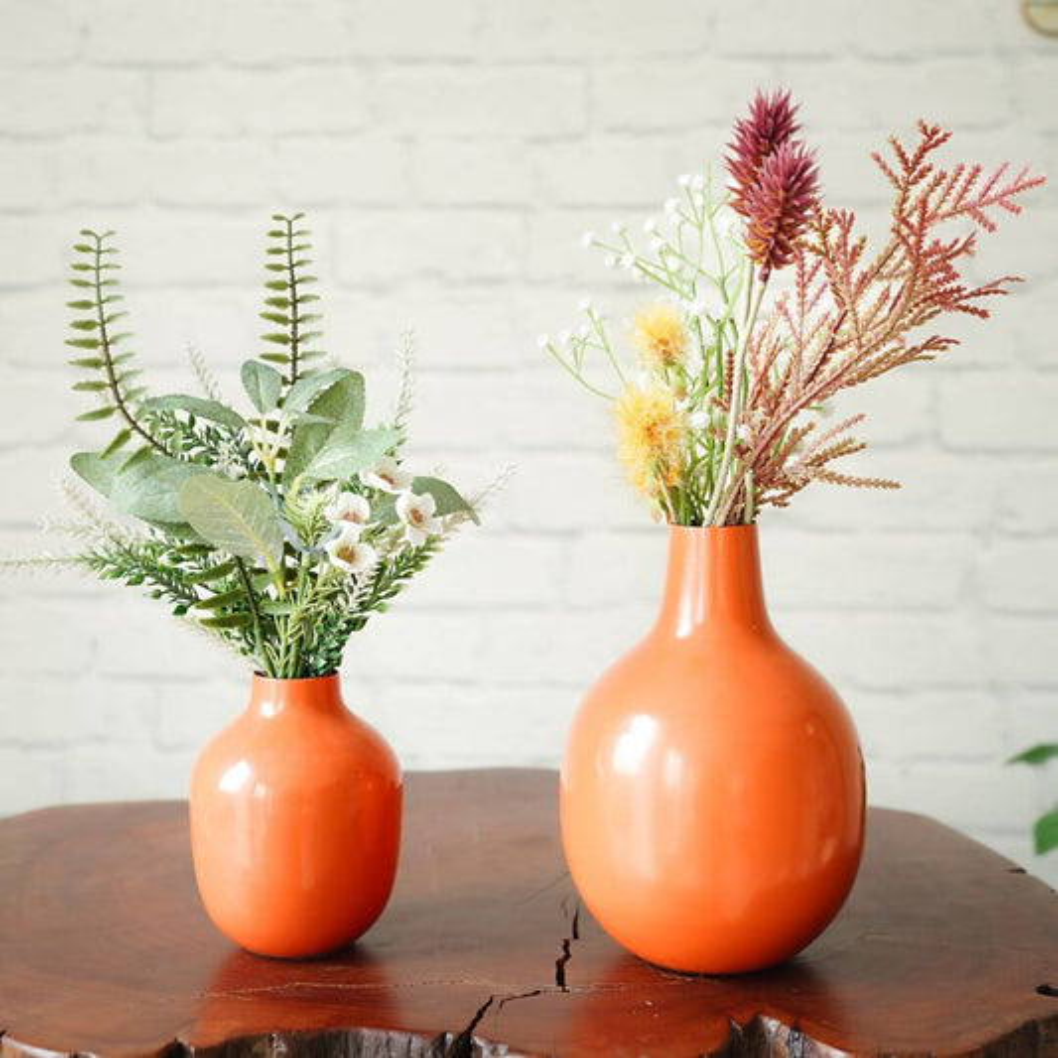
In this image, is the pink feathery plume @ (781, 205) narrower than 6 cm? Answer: Yes.
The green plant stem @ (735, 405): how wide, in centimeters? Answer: About 0.5 cm.
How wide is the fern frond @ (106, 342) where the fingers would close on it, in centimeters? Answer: About 2.8 cm.
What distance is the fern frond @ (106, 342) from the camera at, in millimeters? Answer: About 893 mm.
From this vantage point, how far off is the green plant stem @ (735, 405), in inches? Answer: About 35.1 in.
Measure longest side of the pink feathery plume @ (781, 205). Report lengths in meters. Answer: About 0.058 m.
